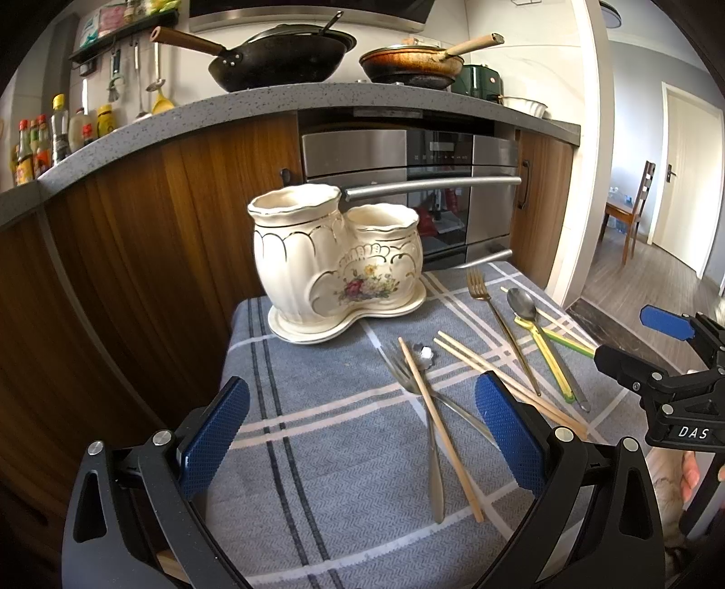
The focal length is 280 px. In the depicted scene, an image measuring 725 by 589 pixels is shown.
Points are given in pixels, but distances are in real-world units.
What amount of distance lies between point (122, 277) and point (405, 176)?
539 mm

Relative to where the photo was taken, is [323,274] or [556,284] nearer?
[323,274]

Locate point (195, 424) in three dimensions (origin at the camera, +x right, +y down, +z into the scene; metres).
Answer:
(-0.053, 0.039, 0.070)

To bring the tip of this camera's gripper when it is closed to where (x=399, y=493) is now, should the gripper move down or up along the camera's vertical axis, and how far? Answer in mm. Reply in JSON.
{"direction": "down", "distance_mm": 100}

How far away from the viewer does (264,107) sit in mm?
301

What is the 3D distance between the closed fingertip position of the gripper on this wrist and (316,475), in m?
0.11

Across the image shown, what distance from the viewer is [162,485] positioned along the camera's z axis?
0.141 ft

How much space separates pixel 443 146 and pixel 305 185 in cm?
38.3

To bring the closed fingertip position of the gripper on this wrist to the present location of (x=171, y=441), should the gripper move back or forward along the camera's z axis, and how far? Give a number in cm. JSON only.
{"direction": "back", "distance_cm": 7.1}

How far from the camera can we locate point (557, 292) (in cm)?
101.4

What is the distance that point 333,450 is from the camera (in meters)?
0.19

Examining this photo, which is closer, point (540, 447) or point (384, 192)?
point (540, 447)

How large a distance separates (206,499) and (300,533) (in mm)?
78

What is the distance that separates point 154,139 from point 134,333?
13.06 inches

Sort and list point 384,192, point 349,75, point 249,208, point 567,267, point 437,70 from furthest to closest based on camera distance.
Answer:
1. point 567,267
2. point 349,75
3. point 437,70
4. point 384,192
5. point 249,208

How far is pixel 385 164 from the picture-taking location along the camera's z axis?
462mm

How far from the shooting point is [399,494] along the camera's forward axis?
15.9 centimetres

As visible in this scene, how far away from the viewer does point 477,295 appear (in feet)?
1.15

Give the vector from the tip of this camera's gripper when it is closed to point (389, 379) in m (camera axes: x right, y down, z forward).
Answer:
(0.025, 0.039, 0.119)

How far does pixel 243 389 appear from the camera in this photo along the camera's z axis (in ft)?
0.33

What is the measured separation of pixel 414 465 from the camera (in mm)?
177

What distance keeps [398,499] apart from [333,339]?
0.18 m

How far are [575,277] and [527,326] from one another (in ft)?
3.31

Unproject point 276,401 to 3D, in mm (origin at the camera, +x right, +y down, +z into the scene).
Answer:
(-78, 91, 232)

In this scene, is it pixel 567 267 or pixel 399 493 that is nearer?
pixel 399 493

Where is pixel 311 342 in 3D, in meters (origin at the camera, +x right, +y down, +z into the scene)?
(-0.050, 0.042, 0.267)

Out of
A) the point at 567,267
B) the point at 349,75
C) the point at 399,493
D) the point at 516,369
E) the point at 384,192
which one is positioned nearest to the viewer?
the point at 399,493
